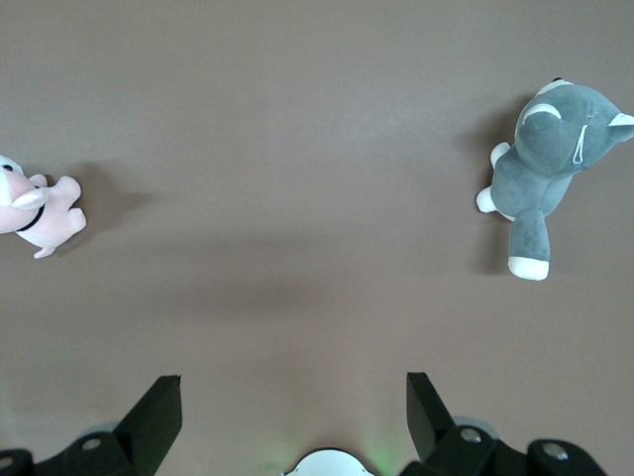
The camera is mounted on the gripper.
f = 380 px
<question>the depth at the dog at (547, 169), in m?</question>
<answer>The dog at (547, 169) sits about 0.499 metres away.</answer>
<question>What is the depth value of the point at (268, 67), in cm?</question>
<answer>Roughly 60.5 centimetres from the viewpoint.</answer>
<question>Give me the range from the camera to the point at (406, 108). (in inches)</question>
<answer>About 23.8 inches.</answer>
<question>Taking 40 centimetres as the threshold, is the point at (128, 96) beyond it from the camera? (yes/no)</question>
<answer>yes</answer>
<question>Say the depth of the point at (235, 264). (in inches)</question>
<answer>26.2 inches, roughly.</answer>
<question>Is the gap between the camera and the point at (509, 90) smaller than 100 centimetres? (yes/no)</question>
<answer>yes</answer>
